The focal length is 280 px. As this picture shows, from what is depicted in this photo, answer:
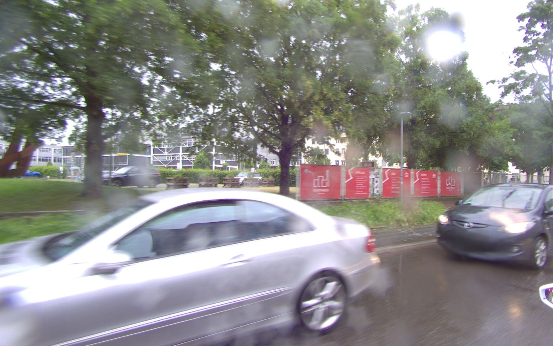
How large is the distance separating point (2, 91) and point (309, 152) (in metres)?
13.7

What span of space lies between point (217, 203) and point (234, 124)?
14416 mm

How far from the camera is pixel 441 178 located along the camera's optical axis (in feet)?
56.9

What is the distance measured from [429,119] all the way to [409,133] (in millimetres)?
3442

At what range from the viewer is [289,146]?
48.8 feet

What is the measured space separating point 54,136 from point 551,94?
26055mm

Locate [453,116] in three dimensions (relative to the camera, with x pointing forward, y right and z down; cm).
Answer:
(1610, 991, -320)

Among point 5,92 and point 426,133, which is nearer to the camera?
point 5,92

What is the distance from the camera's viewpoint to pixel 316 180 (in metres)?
12.4

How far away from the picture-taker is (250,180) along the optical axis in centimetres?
2614

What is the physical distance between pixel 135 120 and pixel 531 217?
1459 cm

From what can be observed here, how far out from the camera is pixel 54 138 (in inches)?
592

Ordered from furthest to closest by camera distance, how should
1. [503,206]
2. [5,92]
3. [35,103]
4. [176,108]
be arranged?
[176,108] > [35,103] > [5,92] > [503,206]

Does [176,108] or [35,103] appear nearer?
[35,103]

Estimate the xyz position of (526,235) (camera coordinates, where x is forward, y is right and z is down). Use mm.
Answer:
(4971, 4350, 1009)

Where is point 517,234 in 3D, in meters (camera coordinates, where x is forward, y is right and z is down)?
(4.83, 4.07, 0.97)

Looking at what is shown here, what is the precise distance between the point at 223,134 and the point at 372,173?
9736 mm

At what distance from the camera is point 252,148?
18.6 meters

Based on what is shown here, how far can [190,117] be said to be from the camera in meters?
14.6

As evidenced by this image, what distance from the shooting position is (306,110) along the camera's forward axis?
11199mm

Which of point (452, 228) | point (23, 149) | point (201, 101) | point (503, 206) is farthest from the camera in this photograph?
point (23, 149)

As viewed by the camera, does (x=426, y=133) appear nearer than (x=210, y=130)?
No

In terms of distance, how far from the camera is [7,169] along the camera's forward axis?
754 inches
